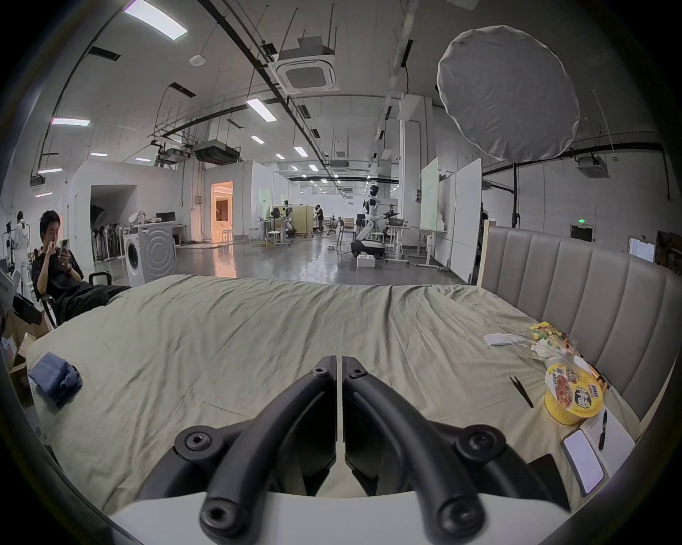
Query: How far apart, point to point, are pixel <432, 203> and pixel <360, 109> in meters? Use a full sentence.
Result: A straight line from pixel <432, 203> to pixel <360, 109> would be 4.71m long.
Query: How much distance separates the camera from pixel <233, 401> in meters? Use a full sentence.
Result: From where the picture was taken, pixel <233, 401> is about 0.29m away.
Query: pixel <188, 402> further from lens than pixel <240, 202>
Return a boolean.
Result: False
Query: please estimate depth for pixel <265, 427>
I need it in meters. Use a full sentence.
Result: Pixel <265, 427> is at a depth of 0.05m.
